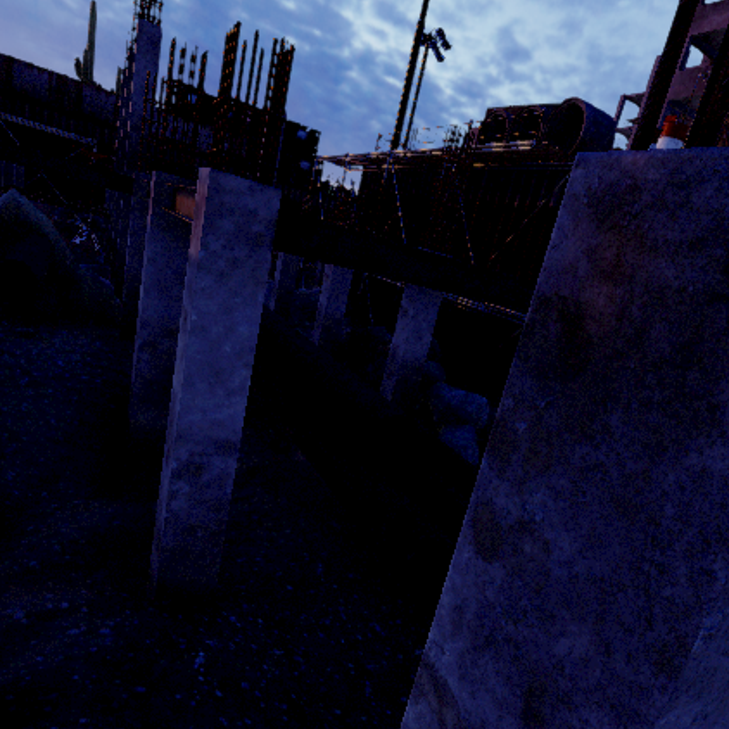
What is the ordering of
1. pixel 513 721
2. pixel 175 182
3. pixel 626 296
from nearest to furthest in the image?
pixel 626 296 → pixel 513 721 → pixel 175 182

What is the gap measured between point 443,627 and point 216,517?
4965 millimetres

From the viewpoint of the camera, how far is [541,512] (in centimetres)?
107

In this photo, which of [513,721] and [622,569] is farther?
[513,721]

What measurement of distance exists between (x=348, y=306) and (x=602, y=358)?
2353 centimetres

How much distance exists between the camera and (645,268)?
3.10 ft

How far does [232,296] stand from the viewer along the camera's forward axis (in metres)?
5.36

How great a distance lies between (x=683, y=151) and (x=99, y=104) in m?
52.0

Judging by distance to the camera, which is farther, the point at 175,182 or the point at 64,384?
the point at 64,384

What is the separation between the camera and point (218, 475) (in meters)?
5.76

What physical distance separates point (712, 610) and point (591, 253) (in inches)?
26.5

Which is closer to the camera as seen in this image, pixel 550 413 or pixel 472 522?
pixel 550 413

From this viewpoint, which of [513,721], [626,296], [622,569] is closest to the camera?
[622,569]

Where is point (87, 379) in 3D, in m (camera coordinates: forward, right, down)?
(11.77, -5.42, 0.38)

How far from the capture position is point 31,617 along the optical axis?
517cm

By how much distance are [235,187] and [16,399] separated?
756cm

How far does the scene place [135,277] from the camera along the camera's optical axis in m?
14.4

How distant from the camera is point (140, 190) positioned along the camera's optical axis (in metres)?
14.0

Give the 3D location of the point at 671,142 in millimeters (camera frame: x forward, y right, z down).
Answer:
(12621, 7010, -5001)

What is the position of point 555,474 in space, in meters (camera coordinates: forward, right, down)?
(1.06, 0.38, 0.22)

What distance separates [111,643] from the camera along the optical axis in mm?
4889

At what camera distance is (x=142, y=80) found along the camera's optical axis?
18.0 metres

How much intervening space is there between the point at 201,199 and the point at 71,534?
501 centimetres
